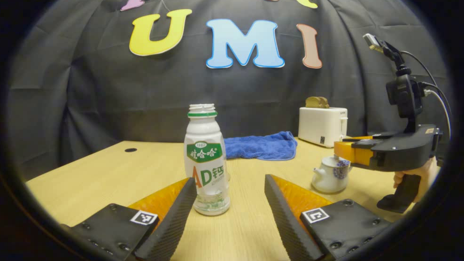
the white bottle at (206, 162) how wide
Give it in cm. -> 5.7 cm
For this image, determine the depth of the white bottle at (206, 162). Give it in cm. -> 18.9 cm
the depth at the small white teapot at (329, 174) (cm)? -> 22.4 cm
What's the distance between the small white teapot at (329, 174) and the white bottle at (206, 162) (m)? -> 0.242 m
